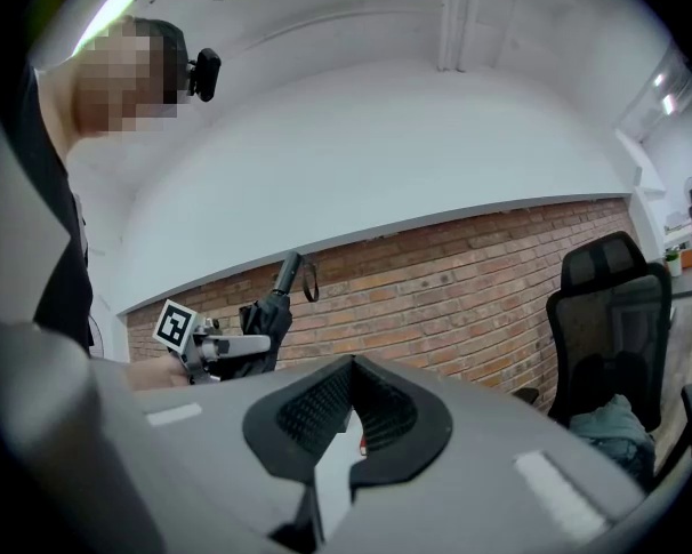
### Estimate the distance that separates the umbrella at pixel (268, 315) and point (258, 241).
20.8 inches.

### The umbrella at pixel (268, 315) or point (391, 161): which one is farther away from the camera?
Point (391, 161).

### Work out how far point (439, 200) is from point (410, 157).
9.7 inches.

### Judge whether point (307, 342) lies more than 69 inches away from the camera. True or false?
False.

